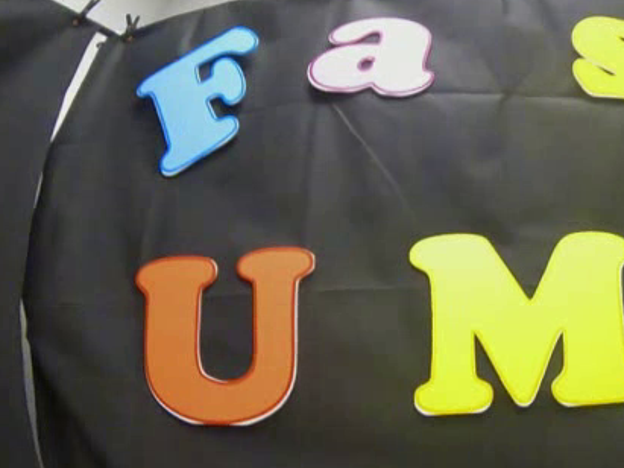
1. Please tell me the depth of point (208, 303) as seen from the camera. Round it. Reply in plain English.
Point (208, 303) has a depth from the camera of 74 cm.
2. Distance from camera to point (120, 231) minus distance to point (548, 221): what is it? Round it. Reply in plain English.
The depth of point (120, 231) exceeds that of point (548, 221) by 16 cm.
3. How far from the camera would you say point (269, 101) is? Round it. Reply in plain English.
As far as I can tell, point (269, 101) is 85 cm from the camera.
